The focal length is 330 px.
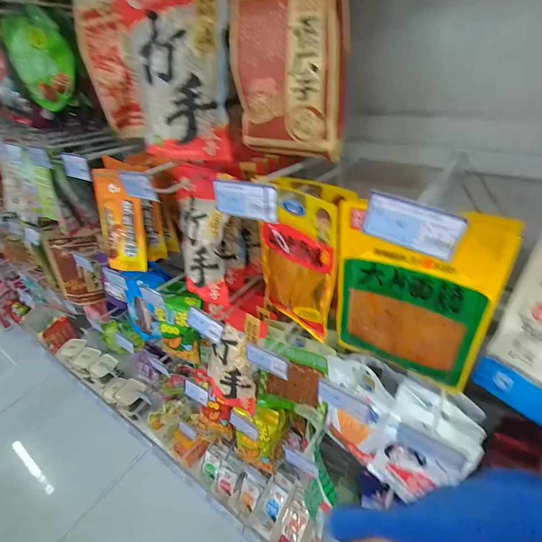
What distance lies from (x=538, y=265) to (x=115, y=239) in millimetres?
720

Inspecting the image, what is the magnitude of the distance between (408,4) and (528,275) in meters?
0.439

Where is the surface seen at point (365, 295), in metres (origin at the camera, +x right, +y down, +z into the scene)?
(0.134, 0.035, 0.466)

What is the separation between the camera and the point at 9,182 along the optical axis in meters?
1.125

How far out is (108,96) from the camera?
625mm

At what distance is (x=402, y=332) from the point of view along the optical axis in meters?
0.459

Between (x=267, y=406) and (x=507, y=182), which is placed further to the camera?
(x=267, y=406)

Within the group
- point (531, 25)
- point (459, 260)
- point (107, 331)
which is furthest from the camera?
point (107, 331)

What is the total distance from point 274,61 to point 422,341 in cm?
41.3

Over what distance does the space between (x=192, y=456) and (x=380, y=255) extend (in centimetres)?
121.5

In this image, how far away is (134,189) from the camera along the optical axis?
52.3 centimetres

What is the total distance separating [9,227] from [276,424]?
1135 mm

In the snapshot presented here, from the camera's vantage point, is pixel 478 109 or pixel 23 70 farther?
pixel 23 70

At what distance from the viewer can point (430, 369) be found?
0.472 meters

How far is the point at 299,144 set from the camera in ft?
1.464

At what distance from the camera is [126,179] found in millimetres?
508

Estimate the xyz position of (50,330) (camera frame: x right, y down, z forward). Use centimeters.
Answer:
(-121.4, 32.8, 180.3)

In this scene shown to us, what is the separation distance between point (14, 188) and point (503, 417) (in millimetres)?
1498

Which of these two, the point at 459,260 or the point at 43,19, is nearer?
the point at 459,260

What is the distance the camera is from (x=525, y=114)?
492 mm

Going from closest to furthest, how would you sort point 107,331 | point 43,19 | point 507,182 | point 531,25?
point 531,25 < point 507,182 < point 43,19 < point 107,331

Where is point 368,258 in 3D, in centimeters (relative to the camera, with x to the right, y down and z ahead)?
(13.1, -1.7, 44.2)

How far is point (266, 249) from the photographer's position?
60.7cm
